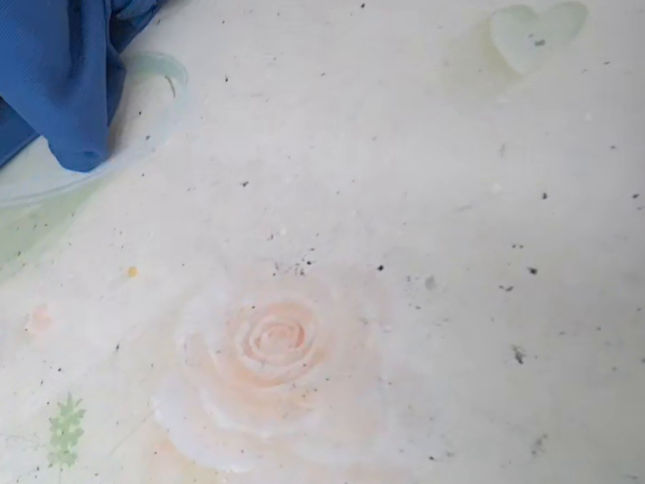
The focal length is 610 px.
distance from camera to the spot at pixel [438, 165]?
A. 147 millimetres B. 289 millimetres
B
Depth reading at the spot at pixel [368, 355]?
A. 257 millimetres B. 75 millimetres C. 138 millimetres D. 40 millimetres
A
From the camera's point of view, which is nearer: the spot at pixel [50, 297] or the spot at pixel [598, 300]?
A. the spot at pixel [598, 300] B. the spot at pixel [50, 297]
A
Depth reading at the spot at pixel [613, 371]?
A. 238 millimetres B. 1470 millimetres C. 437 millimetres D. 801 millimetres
A
